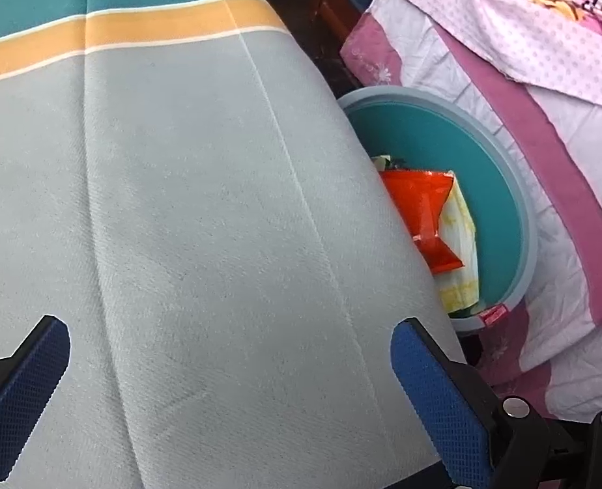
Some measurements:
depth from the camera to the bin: 37.3 centimeters.
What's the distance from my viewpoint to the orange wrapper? 33.6 centimeters.
